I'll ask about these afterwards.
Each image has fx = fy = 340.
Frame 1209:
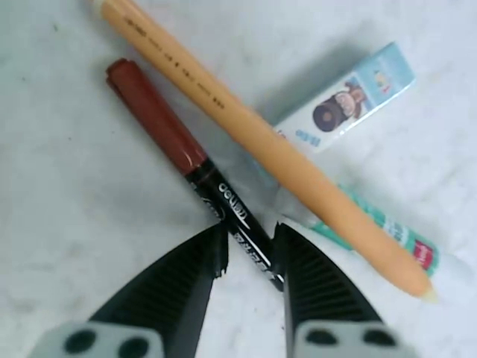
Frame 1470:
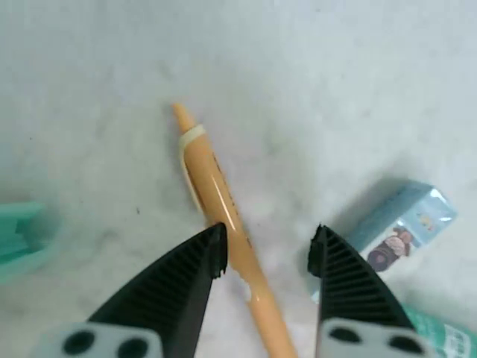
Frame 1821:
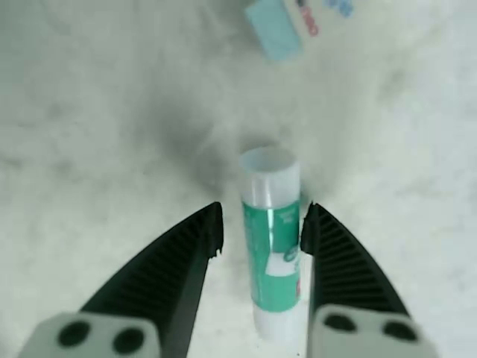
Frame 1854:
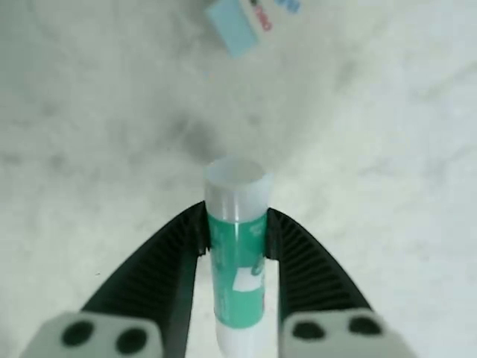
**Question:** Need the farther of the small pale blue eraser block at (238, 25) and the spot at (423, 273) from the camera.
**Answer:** The spot at (423, 273).

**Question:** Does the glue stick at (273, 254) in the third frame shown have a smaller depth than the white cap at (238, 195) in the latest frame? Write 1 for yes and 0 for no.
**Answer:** 0

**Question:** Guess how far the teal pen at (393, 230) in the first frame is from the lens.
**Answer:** 12.9 cm.

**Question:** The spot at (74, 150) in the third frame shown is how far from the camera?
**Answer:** 13.7 cm.

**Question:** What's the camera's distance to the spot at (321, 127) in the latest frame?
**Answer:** 14.1 cm.

